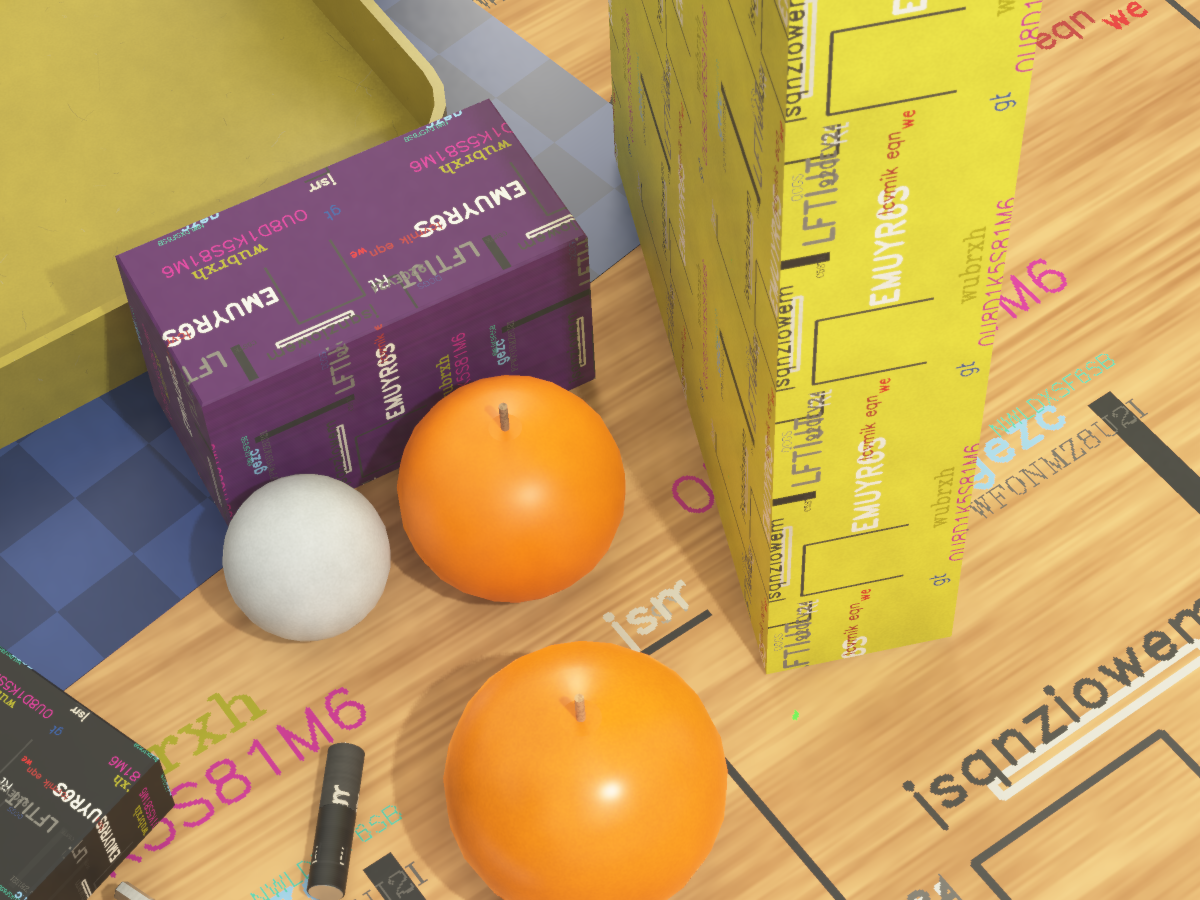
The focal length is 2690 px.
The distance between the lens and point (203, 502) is 81.4 centimetres.
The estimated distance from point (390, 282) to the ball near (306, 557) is 8.4 centimetres.
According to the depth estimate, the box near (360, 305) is 76.6 centimetres from the camera.
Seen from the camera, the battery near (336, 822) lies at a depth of 73.9 centimetres.
